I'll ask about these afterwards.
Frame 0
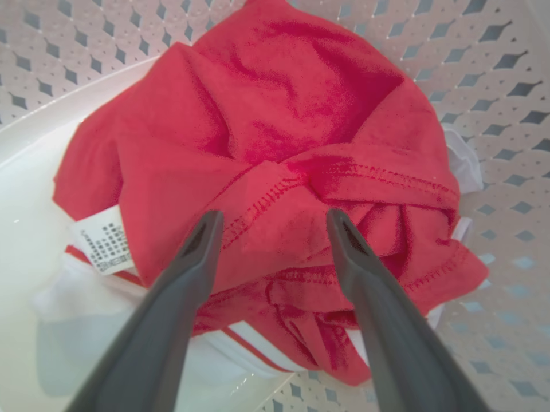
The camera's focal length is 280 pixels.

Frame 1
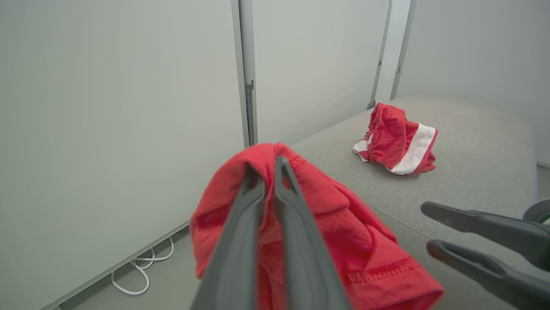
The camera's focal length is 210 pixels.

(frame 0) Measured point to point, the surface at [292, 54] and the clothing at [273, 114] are 32 mm apart.
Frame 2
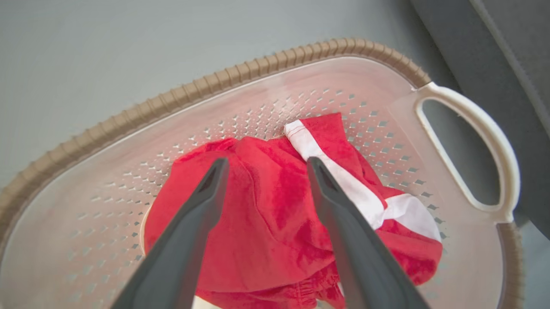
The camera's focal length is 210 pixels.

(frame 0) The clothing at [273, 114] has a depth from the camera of 138 mm.
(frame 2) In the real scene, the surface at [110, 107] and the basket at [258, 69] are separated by 236 mm, point to point.
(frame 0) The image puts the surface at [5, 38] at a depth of 101 mm.
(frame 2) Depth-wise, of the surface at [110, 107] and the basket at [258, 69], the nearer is the basket at [258, 69].
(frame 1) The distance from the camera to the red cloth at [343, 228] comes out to 113 mm.
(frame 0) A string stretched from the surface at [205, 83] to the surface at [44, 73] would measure 73 mm.
